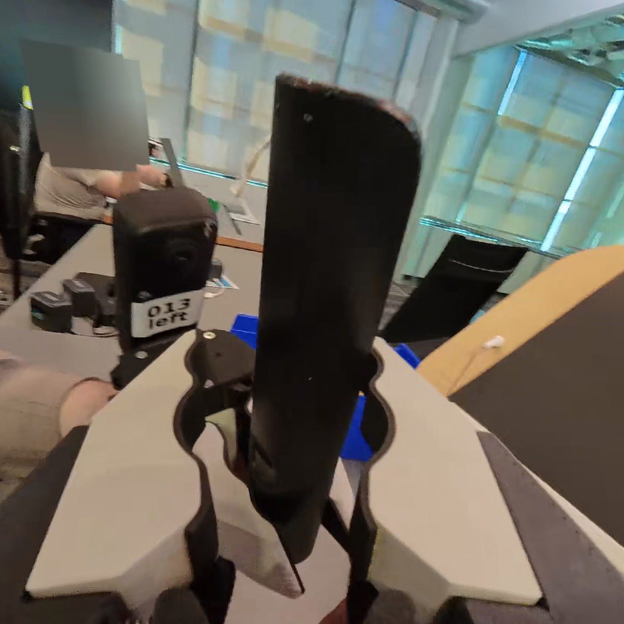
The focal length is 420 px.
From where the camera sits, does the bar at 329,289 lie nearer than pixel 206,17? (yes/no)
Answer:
yes
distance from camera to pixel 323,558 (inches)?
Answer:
Its depth is about 14.3 inches.
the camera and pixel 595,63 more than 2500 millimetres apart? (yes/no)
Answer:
yes
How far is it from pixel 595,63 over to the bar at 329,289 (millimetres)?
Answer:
Just about 6208 millimetres.
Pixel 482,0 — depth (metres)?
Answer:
That's 4.447 metres.
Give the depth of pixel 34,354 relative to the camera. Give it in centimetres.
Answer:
Roughly 58.9 centimetres.
